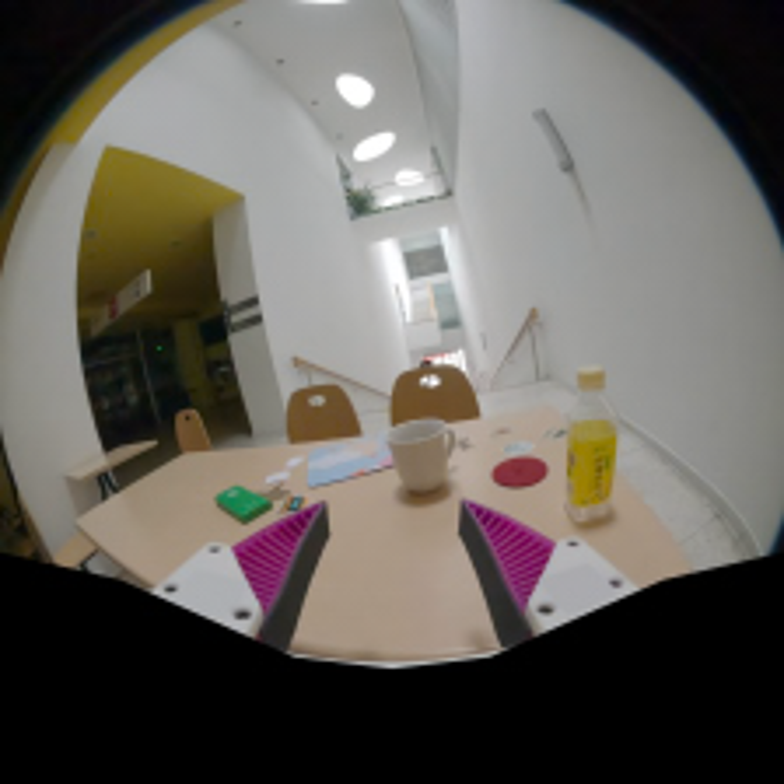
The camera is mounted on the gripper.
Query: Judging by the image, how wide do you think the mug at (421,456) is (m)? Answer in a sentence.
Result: The span of the mug at (421,456) from edge to edge is 0.083 meters.
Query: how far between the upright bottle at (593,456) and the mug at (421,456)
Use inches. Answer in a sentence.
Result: The distance separating the upright bottle at (593,456) and the mug at (421,456) is roughly 9.1 inches.
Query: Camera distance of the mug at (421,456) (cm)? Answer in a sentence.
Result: The mug at (421,456) sits 41.9 centimeters from the camera.
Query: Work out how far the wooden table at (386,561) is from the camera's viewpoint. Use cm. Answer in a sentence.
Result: The wooden table at (386,561) is at a depth of 30.8 centimeters.
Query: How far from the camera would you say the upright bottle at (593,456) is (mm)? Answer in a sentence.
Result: In this image, the depth of the upright bottle at (593,456) is roughly 261 millimeters.
